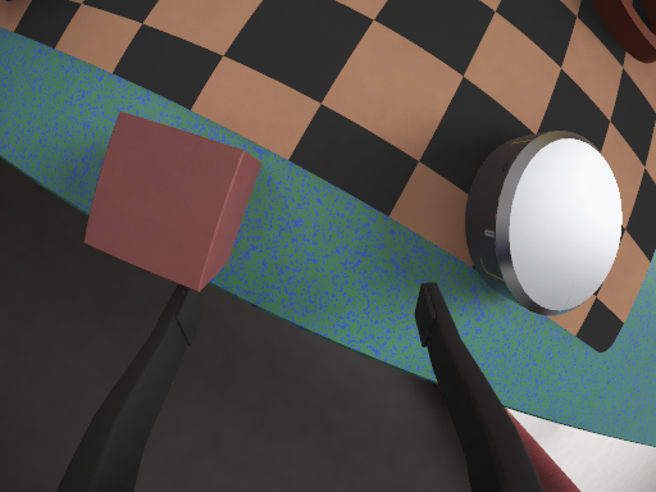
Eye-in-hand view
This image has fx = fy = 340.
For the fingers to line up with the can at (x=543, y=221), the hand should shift 97 mm right.
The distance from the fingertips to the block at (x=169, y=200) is 63 mm.
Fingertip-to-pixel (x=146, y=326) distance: 382 mm.
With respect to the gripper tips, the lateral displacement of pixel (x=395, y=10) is 41 mm right.
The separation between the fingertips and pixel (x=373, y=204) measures 52 mm.
